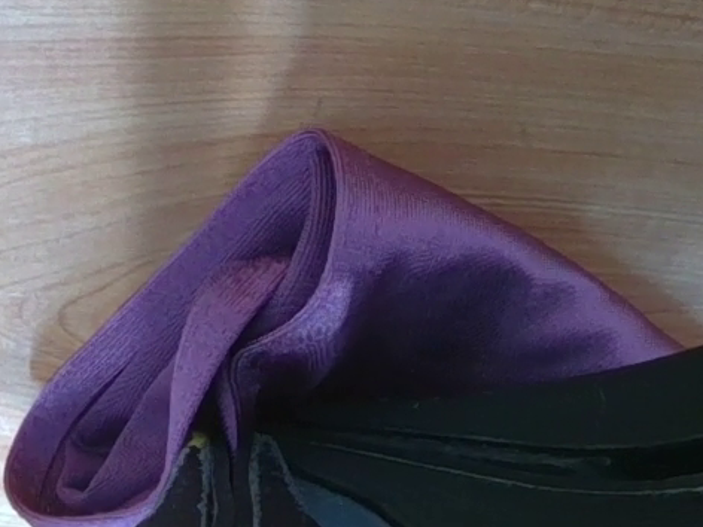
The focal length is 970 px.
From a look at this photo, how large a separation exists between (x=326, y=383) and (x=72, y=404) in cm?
4.3

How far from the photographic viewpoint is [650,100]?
14.5cm

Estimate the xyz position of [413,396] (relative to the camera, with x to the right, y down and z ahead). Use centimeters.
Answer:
(0.9, 2.0, 14.8)

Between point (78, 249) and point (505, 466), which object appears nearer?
point (505, 466)

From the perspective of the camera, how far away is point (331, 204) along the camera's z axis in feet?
0.428

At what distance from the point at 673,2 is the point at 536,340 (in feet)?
0.162

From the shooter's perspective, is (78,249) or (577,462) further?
(78,249)

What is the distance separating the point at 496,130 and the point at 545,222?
1.9 centimetres

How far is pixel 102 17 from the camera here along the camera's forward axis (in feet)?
0.418

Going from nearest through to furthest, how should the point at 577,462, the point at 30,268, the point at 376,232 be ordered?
the point at 577,462 < the point at 376,232 < the point at 30,268

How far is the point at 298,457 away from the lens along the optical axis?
0.134m

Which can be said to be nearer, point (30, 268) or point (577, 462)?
point (577, 462)

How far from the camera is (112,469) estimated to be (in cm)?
15.0

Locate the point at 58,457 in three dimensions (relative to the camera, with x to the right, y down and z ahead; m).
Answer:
(-0.048, 0.032, 0.152)

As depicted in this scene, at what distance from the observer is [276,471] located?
0.405 feet

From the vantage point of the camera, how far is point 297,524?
104mm

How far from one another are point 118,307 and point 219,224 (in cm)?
2.6

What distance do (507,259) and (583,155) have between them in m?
0.021

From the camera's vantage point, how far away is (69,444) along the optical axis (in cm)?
15.2

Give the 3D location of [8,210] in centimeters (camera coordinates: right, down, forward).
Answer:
(-5.2, -0.8, 14.4)

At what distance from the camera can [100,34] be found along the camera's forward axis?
129 mm

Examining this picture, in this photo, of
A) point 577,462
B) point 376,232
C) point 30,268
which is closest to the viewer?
point 577,462

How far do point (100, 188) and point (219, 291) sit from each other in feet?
0.085
